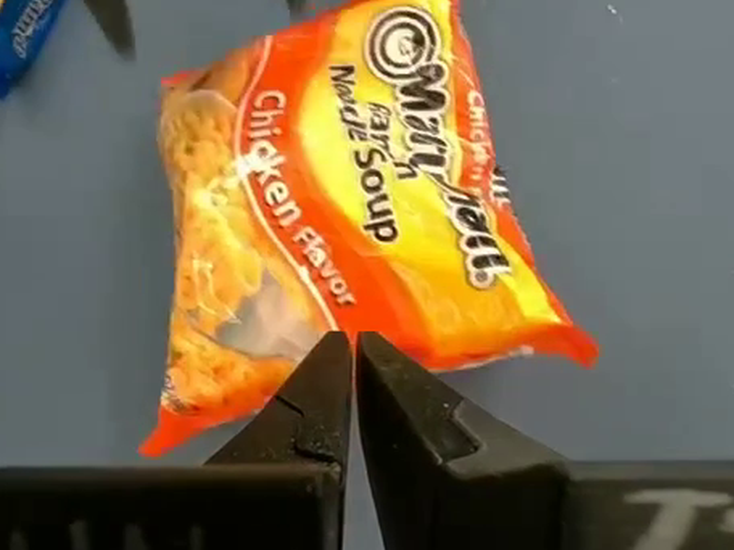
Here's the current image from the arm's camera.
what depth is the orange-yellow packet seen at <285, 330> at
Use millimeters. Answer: The camera is separated from the orange-yellow packet seen at <285, 330> by 139 millimeters.
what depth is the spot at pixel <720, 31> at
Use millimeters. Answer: The camera is separated from the spot at pixel <720, 31> by 180 millimeters.
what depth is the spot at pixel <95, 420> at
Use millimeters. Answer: The camera is separated from the spot at pixel <95, 420> by 176 millimeters.
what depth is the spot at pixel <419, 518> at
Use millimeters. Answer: The camera is separated from the spot at pixel <419, 518> by 67 millimeters.
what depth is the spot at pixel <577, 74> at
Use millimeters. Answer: The camera is separated from the spot at pixel <577, 74> by 184 millimeters.
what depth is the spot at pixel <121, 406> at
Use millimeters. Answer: The camera is separated from the spot at pixel <121, 406> by 176 millimeters.
